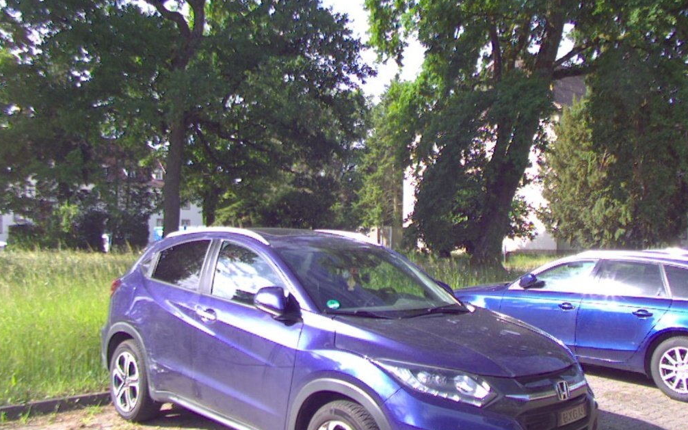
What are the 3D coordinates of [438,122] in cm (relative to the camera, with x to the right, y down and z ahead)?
(373, -350, 2702)

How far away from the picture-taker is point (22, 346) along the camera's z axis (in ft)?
21.4

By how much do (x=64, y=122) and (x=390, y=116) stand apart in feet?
50.0

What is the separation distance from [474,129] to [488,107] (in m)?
1.12

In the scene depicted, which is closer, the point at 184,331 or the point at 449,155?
the point at 184,331

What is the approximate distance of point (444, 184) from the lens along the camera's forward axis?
2401 centimetres

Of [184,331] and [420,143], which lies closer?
[184,331]

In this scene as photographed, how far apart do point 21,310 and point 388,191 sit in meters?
62.8

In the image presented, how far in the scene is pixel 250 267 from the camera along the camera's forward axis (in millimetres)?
6652

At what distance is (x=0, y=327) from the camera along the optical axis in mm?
6626

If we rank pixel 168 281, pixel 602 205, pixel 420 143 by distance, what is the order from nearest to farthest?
pixel 168 281
pixel 420 143
pixel 602 205

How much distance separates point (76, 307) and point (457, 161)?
18.0 meters

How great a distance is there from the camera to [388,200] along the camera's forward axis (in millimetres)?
73539

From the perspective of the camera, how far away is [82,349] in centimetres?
670

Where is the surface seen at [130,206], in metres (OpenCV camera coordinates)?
(-13.64, -0.51, 43.29)

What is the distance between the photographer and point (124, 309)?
18.1 feet

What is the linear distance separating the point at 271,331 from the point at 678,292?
484cm

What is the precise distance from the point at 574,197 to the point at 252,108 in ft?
82.1

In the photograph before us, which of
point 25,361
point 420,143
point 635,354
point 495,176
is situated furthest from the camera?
point 420,143

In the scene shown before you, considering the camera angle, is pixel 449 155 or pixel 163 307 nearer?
pixel 163 307

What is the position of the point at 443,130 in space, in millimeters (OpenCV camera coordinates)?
(3797, -3089, 26182)

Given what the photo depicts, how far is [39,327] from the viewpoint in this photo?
6927 mm

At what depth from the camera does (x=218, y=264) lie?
15.8 ft
